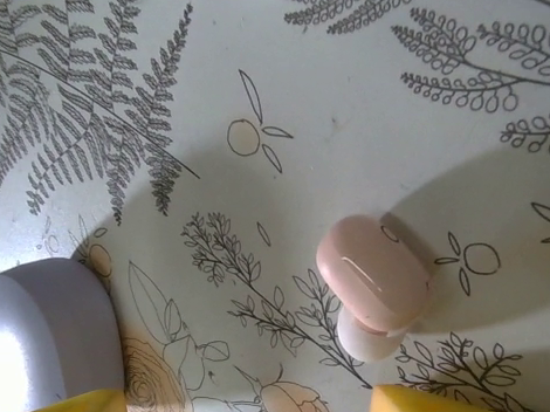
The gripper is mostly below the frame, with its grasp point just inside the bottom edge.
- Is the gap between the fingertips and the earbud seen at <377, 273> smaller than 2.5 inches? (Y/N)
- Y
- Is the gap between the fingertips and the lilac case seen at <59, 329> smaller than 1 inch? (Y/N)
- N
